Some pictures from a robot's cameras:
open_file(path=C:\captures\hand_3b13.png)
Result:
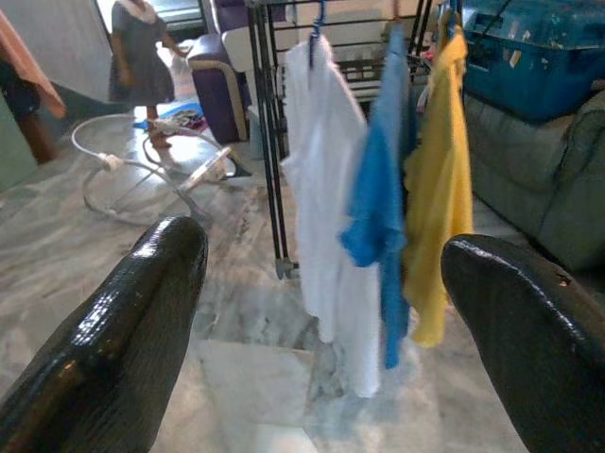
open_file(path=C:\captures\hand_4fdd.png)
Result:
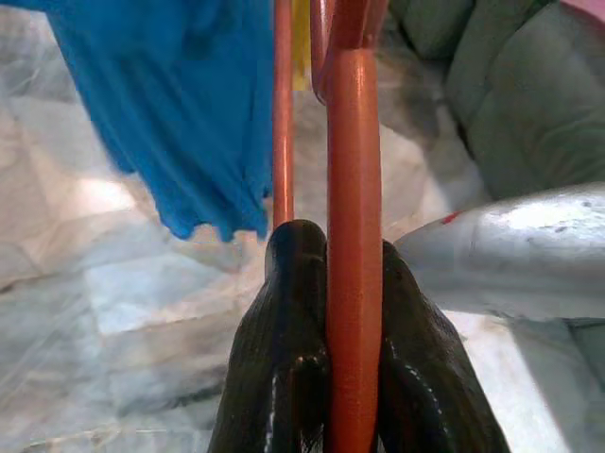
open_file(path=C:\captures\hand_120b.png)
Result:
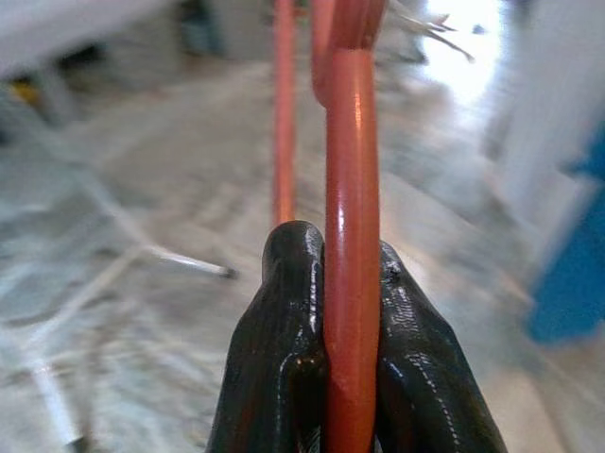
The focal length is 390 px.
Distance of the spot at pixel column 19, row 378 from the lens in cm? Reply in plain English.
Roughly 92.2 cm.
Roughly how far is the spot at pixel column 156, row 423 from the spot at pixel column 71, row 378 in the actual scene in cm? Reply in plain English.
Roughly 25.8 cm in a straight line.
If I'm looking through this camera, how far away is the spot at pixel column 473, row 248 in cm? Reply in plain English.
Estimated at 99.5 cm.
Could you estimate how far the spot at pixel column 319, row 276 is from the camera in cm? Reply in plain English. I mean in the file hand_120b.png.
The depth is 7.0 cm.
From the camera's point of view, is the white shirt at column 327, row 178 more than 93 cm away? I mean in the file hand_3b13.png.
nope
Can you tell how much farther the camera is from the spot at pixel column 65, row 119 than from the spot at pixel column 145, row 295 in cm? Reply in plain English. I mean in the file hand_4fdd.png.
Depth difference is 14.7 cm.
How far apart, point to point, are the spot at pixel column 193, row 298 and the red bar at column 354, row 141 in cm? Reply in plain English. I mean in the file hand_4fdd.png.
About 78.8 cm apart.
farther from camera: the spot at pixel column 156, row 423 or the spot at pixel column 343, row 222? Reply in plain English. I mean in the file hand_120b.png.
Looks like the spot at pixel column 156, row 423.
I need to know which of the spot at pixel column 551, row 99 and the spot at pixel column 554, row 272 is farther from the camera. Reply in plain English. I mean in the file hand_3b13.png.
The spot at pixel column 551, row 99 is deeper.
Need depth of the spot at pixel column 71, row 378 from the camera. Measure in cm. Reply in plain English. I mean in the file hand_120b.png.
Roughly 89.9 cm.
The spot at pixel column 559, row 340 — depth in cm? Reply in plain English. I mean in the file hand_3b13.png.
About 6.3 cm from the camera.
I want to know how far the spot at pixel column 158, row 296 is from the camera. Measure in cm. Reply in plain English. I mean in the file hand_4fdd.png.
Maybe 78.8 cm.
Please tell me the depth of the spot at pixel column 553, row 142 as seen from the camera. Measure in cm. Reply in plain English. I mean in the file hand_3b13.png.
About 102.7 cm from the camera.
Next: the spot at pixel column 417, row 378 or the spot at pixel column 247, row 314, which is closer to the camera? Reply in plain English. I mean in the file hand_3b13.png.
The spot at pixel column 417, row 378.
